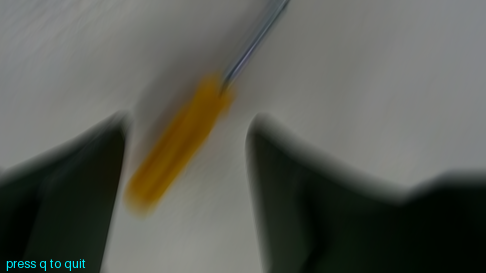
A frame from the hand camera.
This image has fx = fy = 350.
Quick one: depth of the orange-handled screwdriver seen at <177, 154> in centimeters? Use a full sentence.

The camera is separated from the orange-handled screwdriver seen at <177, 154> by 15.3 cm.

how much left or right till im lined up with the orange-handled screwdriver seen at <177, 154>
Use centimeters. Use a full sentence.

Measured left/right from the fingertips, the orange-handled screwdriver seen at <177, 154> sits 0.5 cm to the left.

